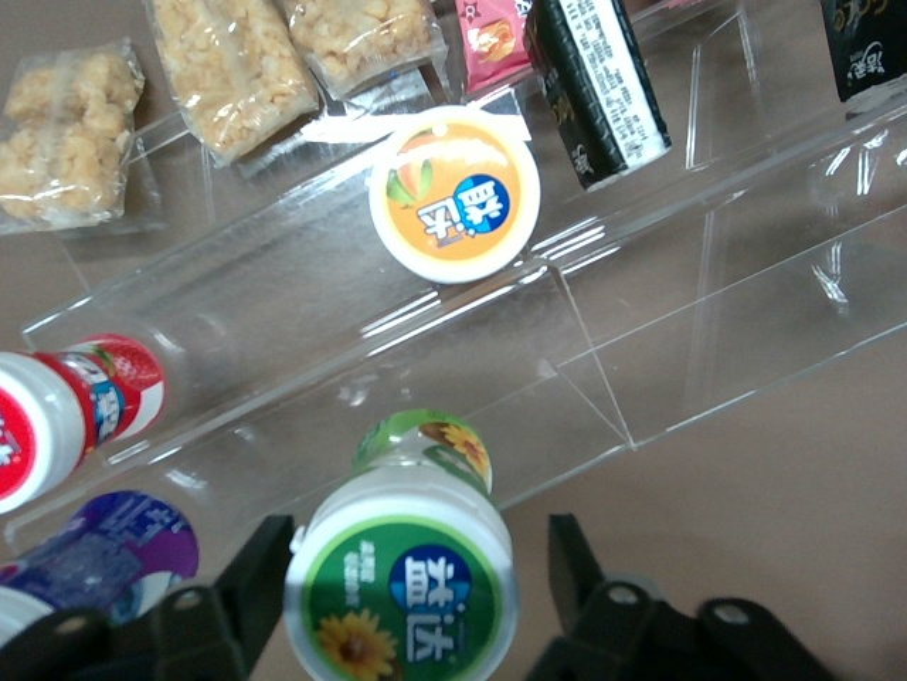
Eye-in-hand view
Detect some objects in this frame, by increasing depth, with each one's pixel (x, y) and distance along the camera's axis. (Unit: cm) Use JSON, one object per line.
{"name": "purple bottle", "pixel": [118, 555], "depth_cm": 17.1}
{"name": "red and white bottle", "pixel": [55, 409], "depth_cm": 18.6}
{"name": "black snack package", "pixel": [586, 54], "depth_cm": 19.3}
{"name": "pink snack packet", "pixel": [492, 30], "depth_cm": 26.4}
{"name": "wrapped crispy snack", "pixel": [350, 46], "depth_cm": 27.2}
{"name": "wrapped crispy snack", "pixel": [63, 163], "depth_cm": 28.0}
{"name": "wrapped crispy snack", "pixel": [235, 74], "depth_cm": 28.8}
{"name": "clear plastic tray", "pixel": [764, 248], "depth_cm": 34.3}

